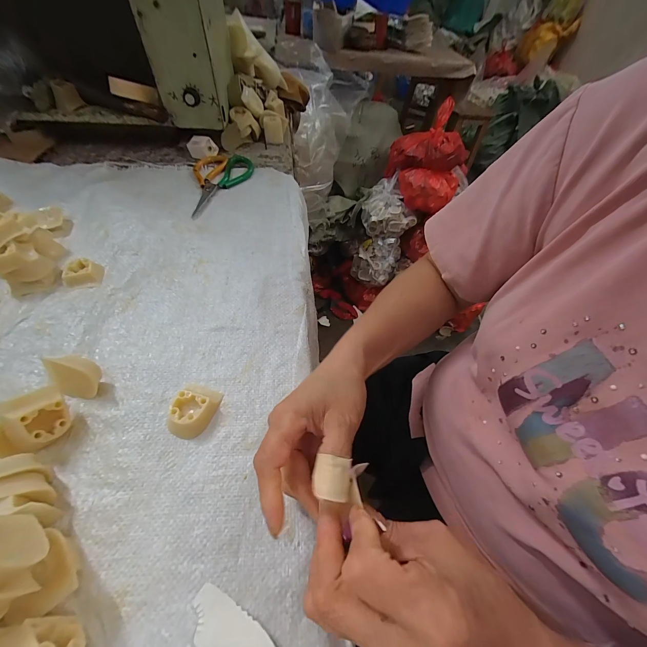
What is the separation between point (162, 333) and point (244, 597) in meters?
0.246

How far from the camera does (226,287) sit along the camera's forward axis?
1.190 feet

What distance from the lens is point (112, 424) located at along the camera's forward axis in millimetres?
256

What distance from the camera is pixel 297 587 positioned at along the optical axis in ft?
0.654

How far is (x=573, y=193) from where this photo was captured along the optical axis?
19.1cm

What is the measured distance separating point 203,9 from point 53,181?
1.188 feet

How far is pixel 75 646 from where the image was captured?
161 millimetres

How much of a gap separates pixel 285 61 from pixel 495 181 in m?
1.223

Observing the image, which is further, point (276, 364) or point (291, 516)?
point (276, 364)

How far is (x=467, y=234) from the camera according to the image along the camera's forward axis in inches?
10.60

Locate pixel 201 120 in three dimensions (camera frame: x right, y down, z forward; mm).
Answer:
(-223, -371, 525)

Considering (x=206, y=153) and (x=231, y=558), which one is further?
(x=206, y=153)

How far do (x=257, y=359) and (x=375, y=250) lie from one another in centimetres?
96.0

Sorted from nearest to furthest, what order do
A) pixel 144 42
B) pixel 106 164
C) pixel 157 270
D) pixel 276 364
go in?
pixel 276 364 → pixel 157 270 → pixel 144 42 → pixel 106 164

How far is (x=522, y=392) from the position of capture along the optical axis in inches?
8.05

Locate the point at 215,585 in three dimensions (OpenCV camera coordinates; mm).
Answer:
(-74, 180, 198)

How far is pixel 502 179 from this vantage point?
0.240m

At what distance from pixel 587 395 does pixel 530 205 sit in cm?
13.8

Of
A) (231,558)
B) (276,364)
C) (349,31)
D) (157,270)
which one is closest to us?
(231,558)

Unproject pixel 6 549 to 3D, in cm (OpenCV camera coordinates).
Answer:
(-17.1, 12.2, 15.5)

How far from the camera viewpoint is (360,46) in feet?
4.120

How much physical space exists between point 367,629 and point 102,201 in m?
0.585

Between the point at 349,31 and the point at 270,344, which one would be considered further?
the point at 349,31
